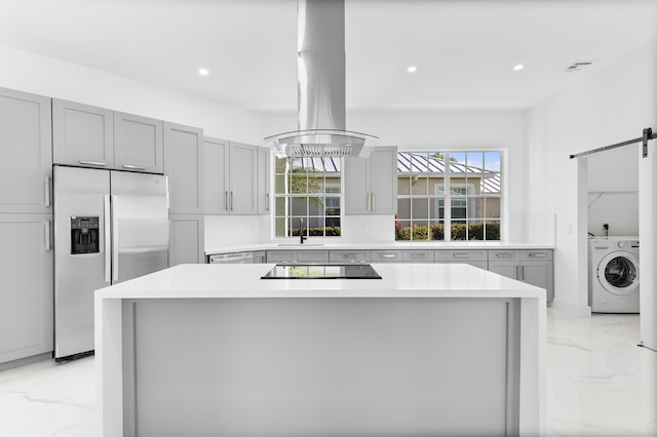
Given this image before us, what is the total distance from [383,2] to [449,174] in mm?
3504

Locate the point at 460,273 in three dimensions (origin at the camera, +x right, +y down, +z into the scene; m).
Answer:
(0.81, 0.34, 2.43)

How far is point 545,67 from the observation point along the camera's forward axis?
4.11 m

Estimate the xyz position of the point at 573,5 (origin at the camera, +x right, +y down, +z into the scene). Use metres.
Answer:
(1.80, -1.57, 2.91)

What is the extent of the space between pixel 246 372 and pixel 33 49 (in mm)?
3600

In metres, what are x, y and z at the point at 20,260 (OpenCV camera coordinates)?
(-2.52, 0.34, 3.23)

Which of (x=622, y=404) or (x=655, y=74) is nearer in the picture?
(x=622, y=404)

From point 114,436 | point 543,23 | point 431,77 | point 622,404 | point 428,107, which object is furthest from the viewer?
point 428,107

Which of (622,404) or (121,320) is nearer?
(121,320)

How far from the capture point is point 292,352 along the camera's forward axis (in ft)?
7.07

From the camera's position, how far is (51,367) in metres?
3.30

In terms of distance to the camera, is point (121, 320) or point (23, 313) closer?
point (121, 320)

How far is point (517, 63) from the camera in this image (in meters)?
3.99

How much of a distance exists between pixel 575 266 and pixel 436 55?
2998 mm

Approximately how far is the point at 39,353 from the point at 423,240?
4759 millimetres

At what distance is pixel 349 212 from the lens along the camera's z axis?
5.57m

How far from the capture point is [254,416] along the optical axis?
2146 millimetres

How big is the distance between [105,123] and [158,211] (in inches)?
37.3

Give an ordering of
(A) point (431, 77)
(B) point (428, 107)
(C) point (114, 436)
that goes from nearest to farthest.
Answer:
(C) point (114, 436), (A) point (431, 77), (B) point (428, 107)

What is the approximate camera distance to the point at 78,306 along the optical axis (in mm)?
3447

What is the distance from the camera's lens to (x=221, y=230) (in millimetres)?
5332

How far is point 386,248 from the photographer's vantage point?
17.1ft

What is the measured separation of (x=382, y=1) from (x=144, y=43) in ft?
7.07
